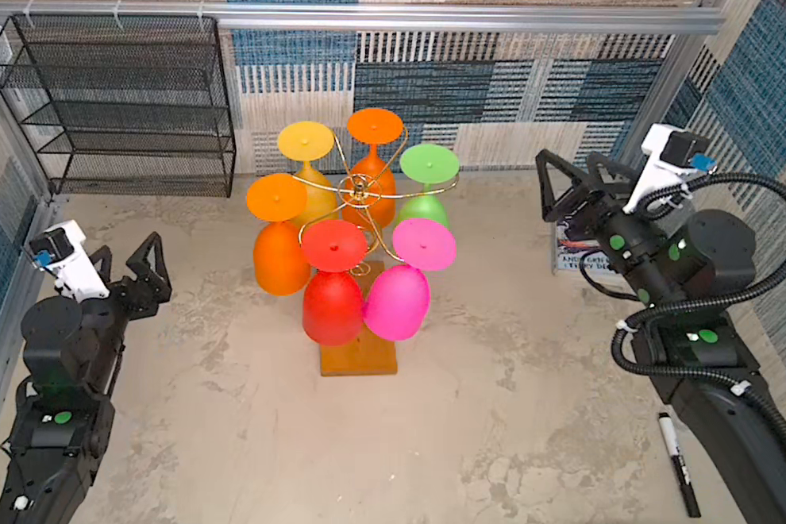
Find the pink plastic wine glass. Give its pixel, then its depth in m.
(396, 310), 0.784 m
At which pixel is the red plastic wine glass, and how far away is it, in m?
(333, 306), 0.758 m
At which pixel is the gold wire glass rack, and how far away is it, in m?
(360, 356), 0.961 m
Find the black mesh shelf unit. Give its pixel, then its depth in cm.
(105, 105), 112.6 cm
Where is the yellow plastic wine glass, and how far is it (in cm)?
(306, 141), 80.6 cm
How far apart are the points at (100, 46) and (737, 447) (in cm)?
101.8
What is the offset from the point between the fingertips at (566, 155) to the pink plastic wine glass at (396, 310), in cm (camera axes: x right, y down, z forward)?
-18.6, 19.1, 8.3
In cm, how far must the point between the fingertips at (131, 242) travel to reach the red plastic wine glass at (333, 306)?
26.7
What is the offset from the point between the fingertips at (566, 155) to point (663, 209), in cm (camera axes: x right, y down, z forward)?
6.0, 6.8, -9.1
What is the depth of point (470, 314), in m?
1.032
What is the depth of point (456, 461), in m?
0.873
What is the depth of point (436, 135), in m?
1.218
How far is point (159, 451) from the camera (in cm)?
88.6
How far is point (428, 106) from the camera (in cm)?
115.7
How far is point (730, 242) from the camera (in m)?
0.528
